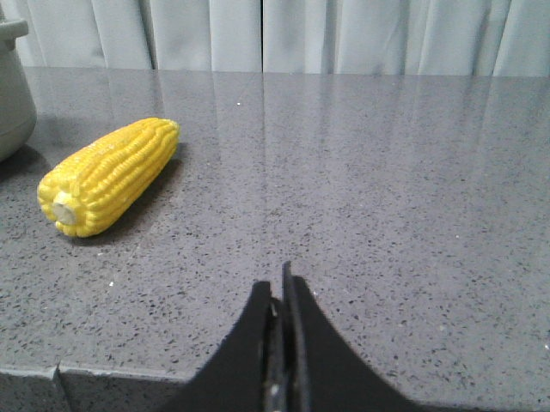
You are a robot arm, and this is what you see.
**Can I get the width of the corn near (88,190)?
A) 11 cm
B) 5 cm**
B

**Please report the distance between the lens and the corn near (88,190).
A) 281 cm
B) 27 cm
C) 58 cm
D) 128 cm**
B

